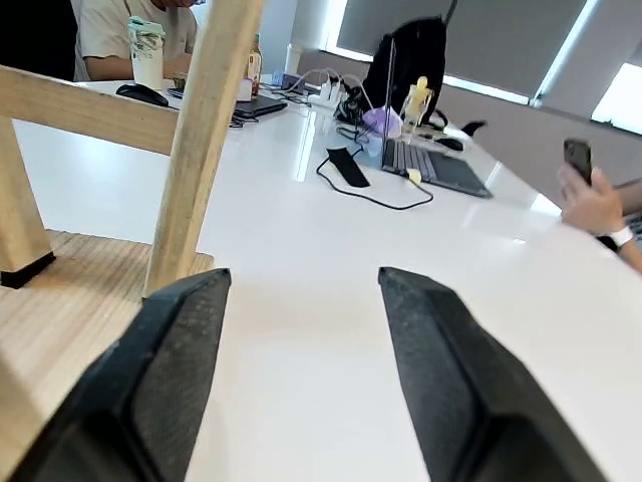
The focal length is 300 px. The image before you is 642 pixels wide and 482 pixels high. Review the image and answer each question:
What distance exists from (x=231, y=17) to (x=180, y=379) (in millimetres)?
126

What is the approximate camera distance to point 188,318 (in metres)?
0.072

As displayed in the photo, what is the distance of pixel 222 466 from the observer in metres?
0.158

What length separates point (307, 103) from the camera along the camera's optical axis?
1119 mm

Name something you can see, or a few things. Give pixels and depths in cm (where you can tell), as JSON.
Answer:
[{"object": "black cable", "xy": [377, 202]}, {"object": "laptop", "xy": [432, 167], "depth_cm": 73.4}]

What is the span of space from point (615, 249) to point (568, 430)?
0.741 meters

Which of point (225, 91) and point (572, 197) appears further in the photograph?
point (572, 197)

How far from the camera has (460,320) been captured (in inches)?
2.60

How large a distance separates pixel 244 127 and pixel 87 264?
0.574 metres

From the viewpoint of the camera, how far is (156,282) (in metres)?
0.165

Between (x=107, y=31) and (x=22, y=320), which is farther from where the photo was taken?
(x=107, y=31)

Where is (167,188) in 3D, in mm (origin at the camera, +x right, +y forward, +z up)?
(-73, 149, 34)

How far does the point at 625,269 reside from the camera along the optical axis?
49.3 cm

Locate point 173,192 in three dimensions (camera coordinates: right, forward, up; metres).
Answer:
(-0.069, 0.148, 0.032)

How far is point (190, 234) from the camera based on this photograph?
15.8 centimetres

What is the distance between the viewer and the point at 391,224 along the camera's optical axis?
441mm

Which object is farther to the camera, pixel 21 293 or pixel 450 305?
pixel 21 293

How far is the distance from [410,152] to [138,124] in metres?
0.756
